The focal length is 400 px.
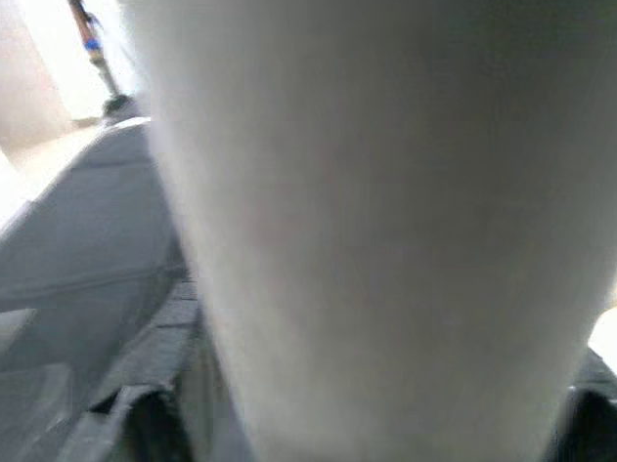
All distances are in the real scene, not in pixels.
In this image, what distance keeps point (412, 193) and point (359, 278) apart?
0.48 inches

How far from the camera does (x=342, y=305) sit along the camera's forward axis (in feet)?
0.162

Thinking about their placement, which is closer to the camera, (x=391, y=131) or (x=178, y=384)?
(x=391, y=131)

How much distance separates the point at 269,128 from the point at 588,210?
3.7 cm

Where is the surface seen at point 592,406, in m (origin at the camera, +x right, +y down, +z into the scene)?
(0.044, 0.027, 0.062)

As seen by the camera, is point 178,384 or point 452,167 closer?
point 452,167

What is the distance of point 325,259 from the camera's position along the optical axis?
1.85 inches

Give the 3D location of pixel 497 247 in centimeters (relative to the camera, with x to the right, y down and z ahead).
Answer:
(2.1, 0.2, 4.5)

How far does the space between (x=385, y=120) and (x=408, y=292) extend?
2.1 cm

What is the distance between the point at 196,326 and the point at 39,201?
0.471m

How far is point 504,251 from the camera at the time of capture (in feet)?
0.148

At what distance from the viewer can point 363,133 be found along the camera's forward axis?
39mm

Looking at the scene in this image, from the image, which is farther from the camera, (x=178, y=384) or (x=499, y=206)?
(x=178, y=384)

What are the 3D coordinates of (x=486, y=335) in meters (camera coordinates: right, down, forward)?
(0.023, 0.014, 0.051)

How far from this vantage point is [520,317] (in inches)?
2.02

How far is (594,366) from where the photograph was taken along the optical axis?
2.53 inches

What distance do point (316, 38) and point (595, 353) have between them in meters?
0.068

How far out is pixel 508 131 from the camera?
39mm

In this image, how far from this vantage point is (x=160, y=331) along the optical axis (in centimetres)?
6.9

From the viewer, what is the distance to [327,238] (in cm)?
4.6

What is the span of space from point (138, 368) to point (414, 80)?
0.059m
